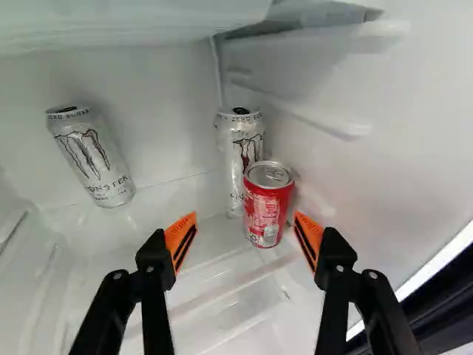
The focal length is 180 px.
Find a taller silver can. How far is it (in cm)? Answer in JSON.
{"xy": [238, 151], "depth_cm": 21.0}
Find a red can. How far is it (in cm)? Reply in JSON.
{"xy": [266, 204], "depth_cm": 18.1}
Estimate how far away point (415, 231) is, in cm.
12.0
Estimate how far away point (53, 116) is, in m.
0.211
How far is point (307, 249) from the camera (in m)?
0.151
